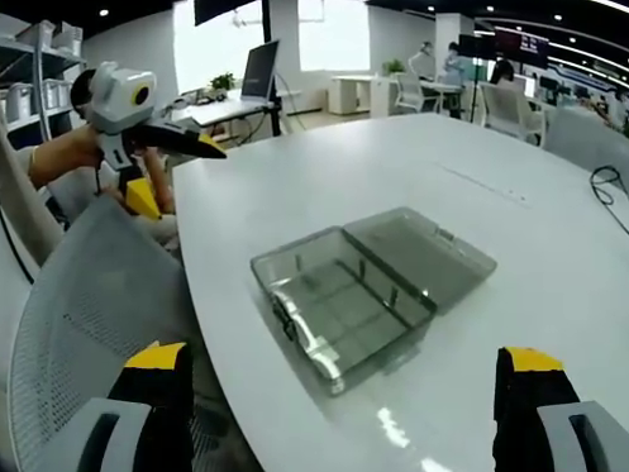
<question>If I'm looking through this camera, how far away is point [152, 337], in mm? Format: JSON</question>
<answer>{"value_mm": 232}</answer>
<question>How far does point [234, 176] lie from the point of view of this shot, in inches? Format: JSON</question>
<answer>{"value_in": 23.7}</answer>
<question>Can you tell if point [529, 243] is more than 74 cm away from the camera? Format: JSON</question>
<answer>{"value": false}</answer>
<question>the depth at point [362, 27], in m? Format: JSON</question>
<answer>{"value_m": 4.170}</answer>
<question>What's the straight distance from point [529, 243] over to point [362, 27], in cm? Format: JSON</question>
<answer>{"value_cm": 577.4}</answer>
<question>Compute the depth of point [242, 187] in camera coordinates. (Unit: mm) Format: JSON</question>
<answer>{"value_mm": 546}</answer>
